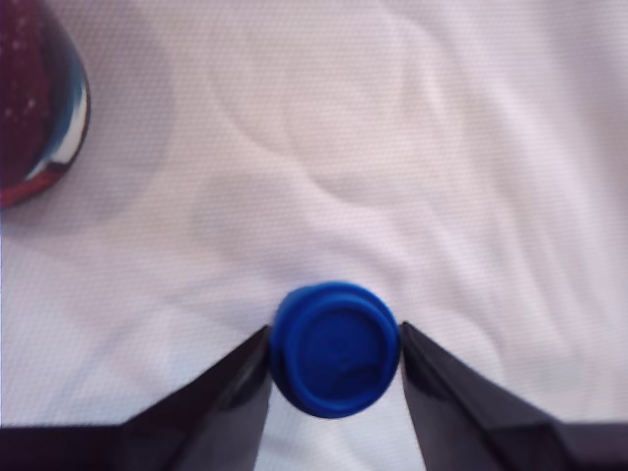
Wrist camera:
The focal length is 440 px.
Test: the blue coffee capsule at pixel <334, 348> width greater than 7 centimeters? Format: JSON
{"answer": false}
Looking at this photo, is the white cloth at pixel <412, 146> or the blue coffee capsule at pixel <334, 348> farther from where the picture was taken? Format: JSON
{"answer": "white cloth"}
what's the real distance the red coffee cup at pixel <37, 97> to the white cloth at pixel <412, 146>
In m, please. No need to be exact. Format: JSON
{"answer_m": 0.13}
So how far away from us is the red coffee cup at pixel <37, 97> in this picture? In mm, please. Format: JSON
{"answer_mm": 99}
